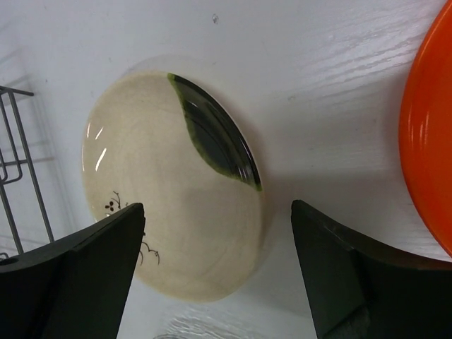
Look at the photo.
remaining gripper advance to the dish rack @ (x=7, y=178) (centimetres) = 12
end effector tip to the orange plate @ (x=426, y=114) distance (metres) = 0.10
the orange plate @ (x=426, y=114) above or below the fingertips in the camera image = above
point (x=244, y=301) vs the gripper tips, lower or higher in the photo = lower
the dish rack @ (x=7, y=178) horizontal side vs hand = left
